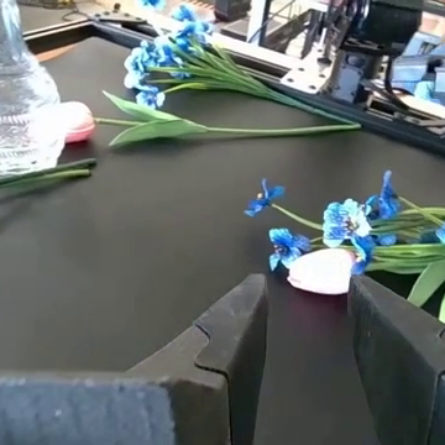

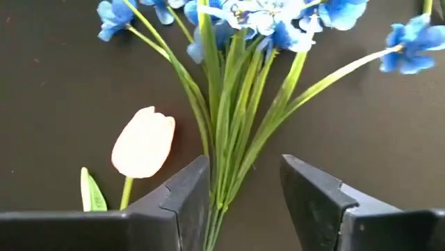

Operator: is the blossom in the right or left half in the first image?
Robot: right
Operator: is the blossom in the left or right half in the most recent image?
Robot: left
